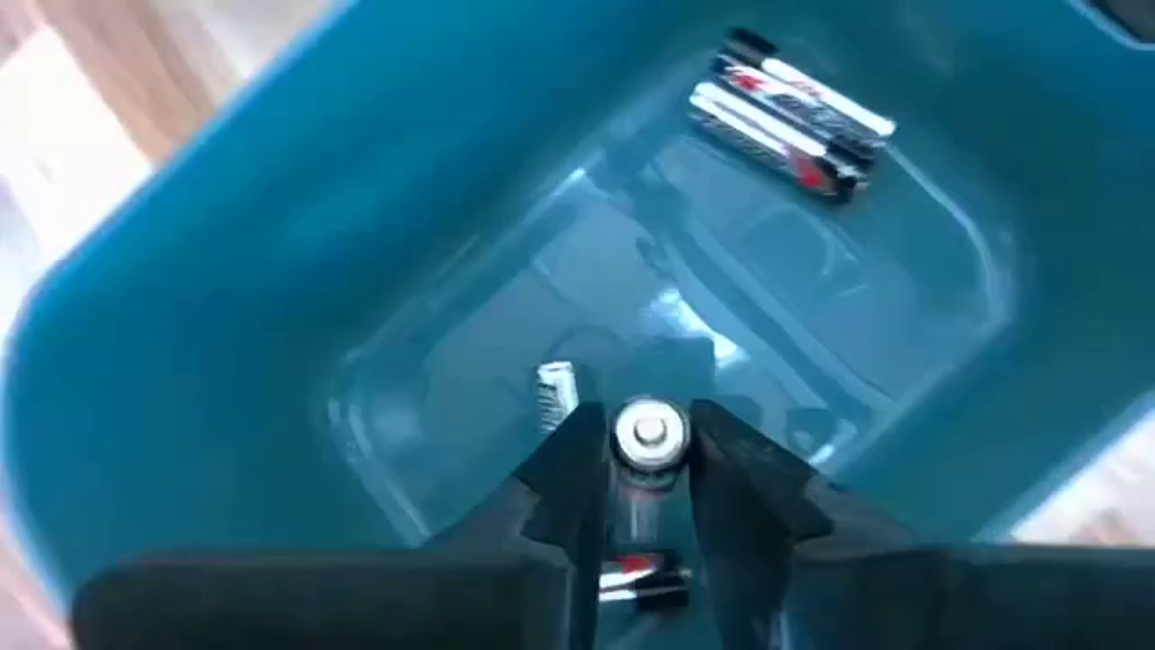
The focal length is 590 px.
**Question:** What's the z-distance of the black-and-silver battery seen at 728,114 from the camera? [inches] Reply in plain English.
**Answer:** The black-and-silver battery seen at 728,114 is at a depth of 6.0in.

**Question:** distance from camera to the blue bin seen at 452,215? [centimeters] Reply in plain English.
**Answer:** The range from the camera to the blue bin seen at 452,215 is 16.1cm.

